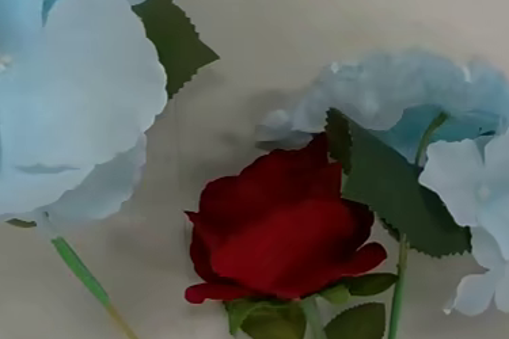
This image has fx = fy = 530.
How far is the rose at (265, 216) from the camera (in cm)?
22.3
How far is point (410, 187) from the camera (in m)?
0.206
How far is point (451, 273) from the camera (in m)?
0.337
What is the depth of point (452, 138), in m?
0.248
